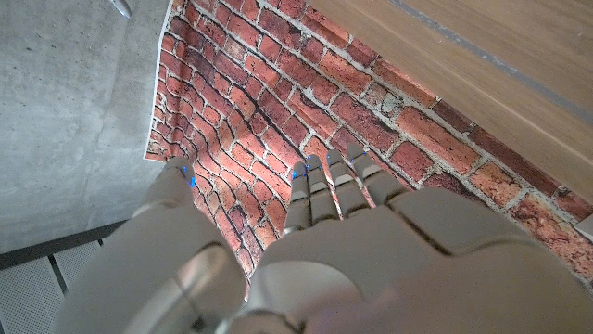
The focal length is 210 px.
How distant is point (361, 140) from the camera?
21.64 inches

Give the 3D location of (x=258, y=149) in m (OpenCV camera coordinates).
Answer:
(-0.119, -0.073, 0.722)

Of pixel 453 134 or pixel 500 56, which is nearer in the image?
pixel 500 56

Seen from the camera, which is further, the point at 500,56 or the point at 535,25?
the point at 500,56

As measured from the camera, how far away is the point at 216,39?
0.847m

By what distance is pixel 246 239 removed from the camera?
75.5 centimetres

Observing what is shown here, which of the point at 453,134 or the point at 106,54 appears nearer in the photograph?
the point at 453,134

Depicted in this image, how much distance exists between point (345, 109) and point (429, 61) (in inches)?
8.92

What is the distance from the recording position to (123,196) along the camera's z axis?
1.331 meters

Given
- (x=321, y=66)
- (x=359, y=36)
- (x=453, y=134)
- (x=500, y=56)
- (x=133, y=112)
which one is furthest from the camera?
(x=133, y=112)

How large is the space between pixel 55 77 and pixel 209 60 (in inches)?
20.56

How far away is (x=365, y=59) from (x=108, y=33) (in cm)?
90.3

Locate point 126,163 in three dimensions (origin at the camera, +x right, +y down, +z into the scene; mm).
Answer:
(-957, -47, 1192)

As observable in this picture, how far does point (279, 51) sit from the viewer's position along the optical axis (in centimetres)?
72.5

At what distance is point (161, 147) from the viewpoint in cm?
113.8

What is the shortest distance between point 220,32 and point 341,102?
600mm

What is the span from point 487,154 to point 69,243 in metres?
1.929

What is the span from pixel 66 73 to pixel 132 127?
349 millimetres

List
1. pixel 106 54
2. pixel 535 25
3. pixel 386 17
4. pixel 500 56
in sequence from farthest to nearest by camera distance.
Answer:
pixel 106 54 > pixel 386 17 > pixel 500 56 > pixel 535 25

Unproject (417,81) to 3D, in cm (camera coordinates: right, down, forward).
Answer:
(30.7, -20.5, 50.4)

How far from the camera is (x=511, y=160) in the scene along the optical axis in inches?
17.20

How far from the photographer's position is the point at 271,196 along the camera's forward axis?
758 millimetres

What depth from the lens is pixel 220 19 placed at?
82.0 cm
